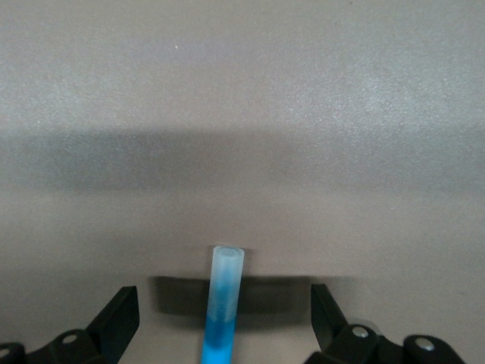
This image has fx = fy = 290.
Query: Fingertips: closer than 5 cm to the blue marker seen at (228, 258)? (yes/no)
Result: yes
